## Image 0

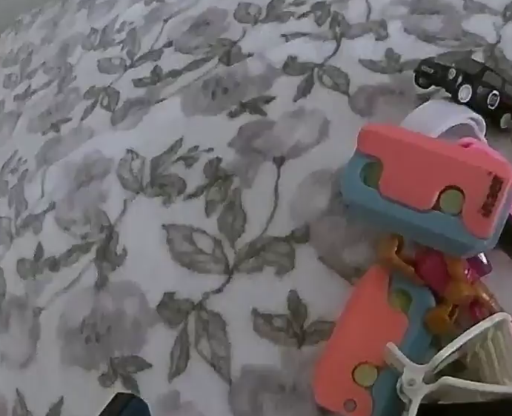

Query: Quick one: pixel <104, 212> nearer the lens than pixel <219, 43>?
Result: Yes
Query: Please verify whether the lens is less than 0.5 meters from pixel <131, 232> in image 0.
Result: Yes
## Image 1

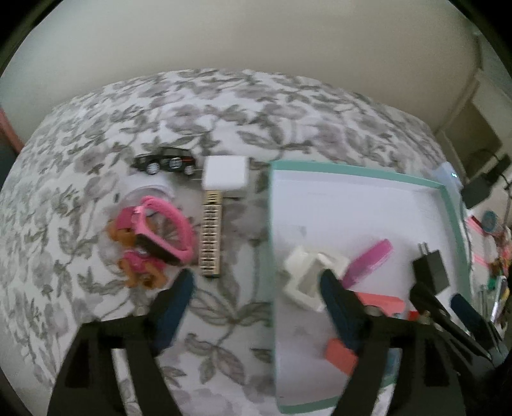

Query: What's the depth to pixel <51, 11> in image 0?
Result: The depth is 0.560 meters.
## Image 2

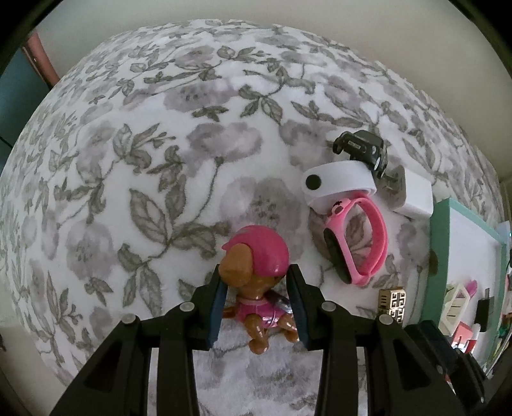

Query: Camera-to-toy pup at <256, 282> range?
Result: I'd say 0.095 meters.
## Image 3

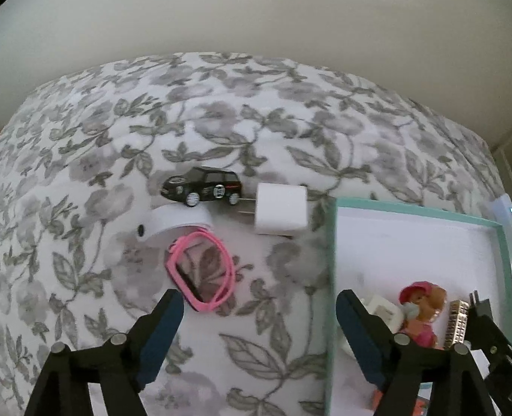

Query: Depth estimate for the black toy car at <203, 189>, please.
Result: The camera is 0.172 meters from the black toy car at <203, 189>.
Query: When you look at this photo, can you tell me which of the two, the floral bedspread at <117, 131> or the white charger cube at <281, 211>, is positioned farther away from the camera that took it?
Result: The floral bedspread is deeper.
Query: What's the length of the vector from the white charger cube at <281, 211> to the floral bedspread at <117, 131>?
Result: That's roughly 0.251 meters.
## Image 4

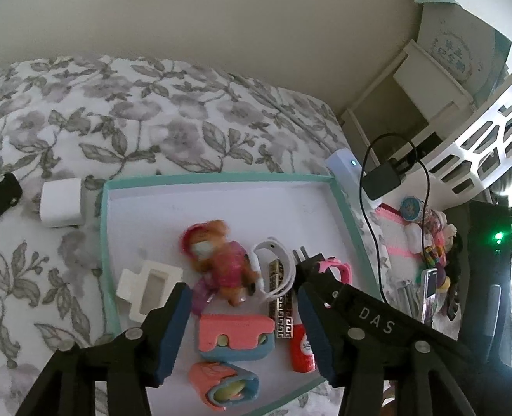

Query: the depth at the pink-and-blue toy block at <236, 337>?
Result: It's 0.179 meters away.
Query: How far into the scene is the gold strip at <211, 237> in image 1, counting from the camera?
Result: The camera is 0.166 meters from the gold strip at <211, 237> in image 1.
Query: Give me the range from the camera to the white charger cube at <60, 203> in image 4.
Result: About 0.157 meters.
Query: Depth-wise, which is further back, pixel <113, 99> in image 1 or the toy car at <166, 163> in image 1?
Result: Looks like pixel <113, 99> in image 1.
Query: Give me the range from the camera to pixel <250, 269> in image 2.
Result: Depth: 0.091 meters.
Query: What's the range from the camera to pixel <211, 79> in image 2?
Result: Maybe 0.185 meters.
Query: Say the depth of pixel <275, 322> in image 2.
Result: Roughly 0.106 meters from the viewpoint.
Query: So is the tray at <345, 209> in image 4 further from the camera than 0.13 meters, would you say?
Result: Yes
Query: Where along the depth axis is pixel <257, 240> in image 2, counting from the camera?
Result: Its depth is about 0.097 meters.
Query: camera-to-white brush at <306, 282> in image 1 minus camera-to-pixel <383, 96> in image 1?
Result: Something like -0.197 meters.
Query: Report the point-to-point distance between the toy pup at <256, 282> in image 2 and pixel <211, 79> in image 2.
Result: Somewhere around 0.224 meters.
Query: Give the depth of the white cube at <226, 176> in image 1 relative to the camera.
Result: Roughly 0.184 meters.
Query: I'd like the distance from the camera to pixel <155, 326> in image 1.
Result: 0.064 meters, roughly.
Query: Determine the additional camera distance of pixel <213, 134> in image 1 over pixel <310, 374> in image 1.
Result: Depth difference is 0.107 meters.
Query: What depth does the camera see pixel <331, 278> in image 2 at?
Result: 0.136 meters, roughly.
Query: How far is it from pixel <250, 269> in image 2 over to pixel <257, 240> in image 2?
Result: approx 0.015 meters
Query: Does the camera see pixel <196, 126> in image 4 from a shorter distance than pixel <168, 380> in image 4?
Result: No
